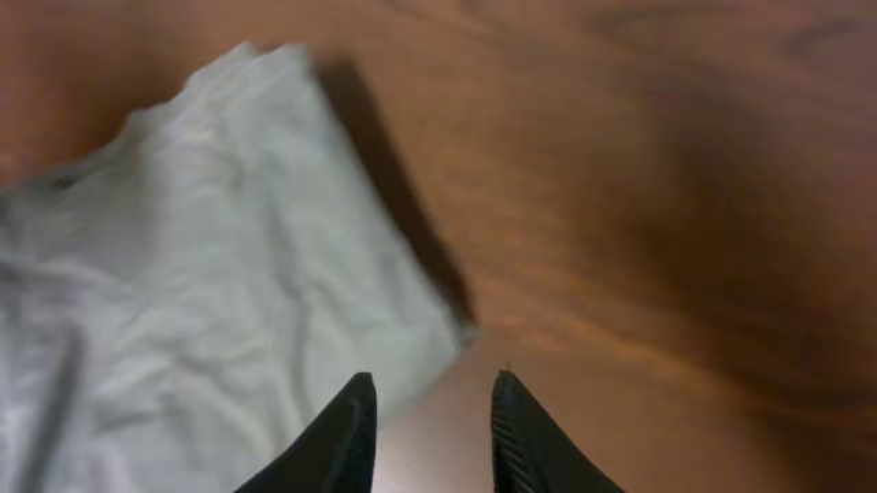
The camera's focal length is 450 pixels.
Q1. On which side, left or right, of the fingers is the white garment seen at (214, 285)?
A1. Easy: left.

Q2. Forward distance along the approach axis, fingertips to the white garment?
A2. 15.7 cm in the pointing direction.

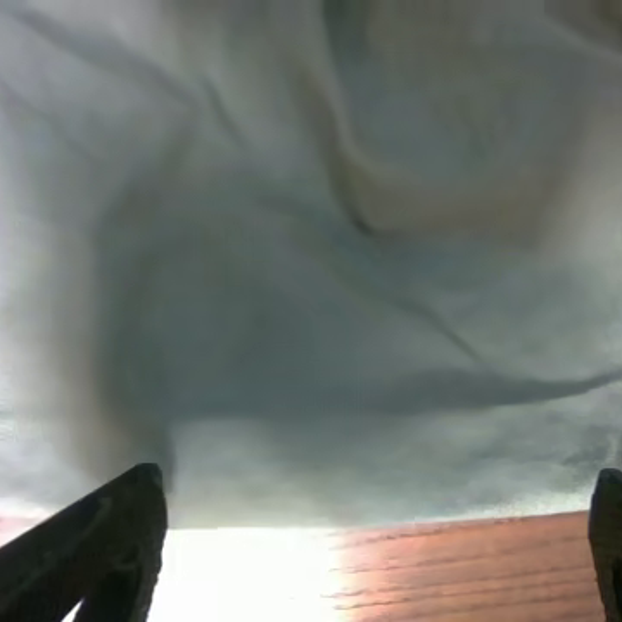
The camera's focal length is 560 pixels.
Q3. On which side, left or right, of the fingers is the white garment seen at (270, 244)?
A3. Easy: left.

Q4. Forward distance along the approach axis, fingertips to the white garment?
A4. 6.2 cm in the pointing direction.

